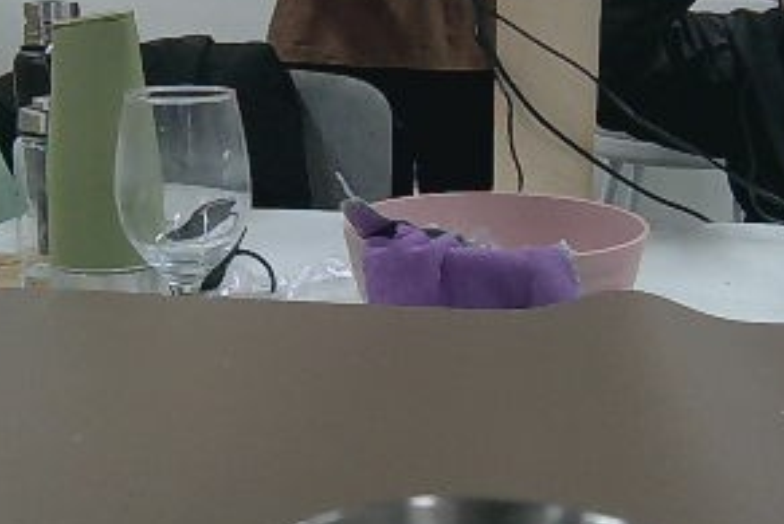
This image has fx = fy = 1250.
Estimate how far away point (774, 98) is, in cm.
144.1
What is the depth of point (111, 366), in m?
0.52
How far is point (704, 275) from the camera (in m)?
1.06
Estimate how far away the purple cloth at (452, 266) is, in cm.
72.5
